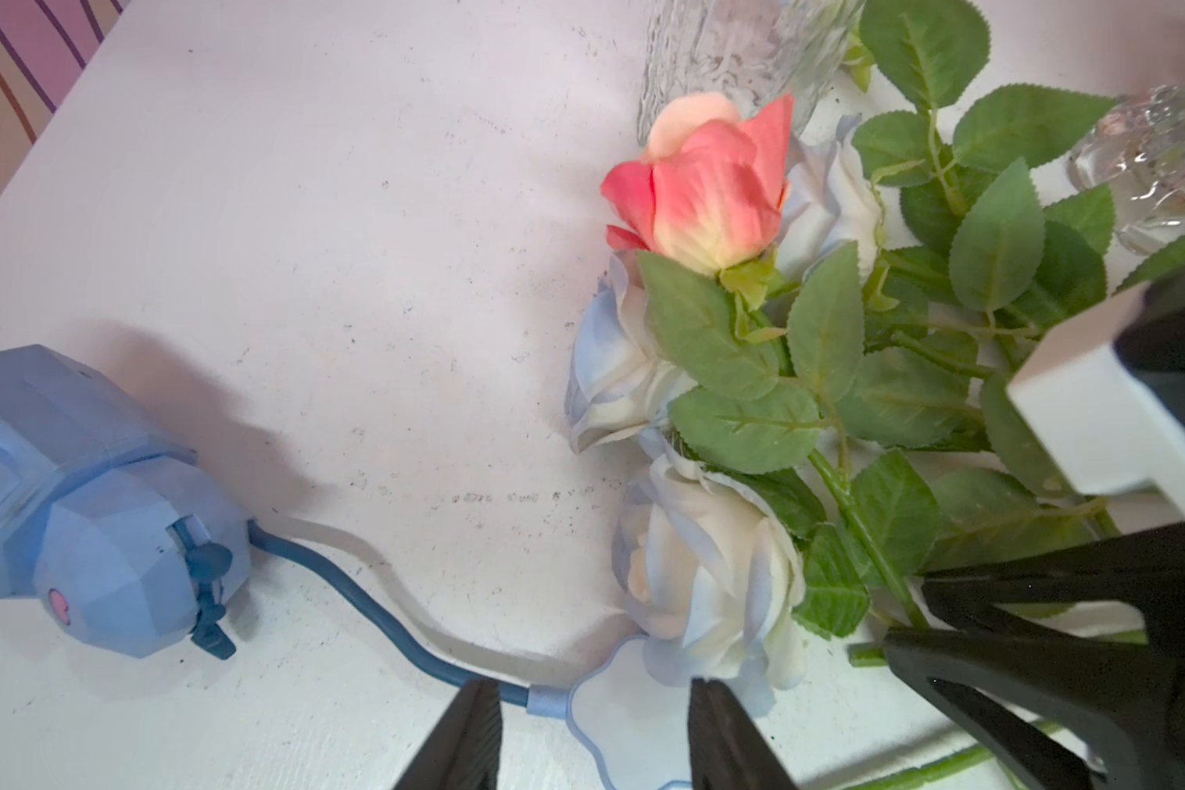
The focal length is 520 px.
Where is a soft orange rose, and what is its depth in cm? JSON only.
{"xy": [699, 198], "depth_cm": 16.1}
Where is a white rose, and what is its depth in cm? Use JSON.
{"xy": [705, 552], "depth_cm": 14.7}
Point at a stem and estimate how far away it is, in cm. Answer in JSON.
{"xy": [830, 474], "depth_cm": 18.1}
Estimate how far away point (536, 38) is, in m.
0.273
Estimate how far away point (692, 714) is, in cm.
9.5
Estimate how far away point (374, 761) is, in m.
0.182
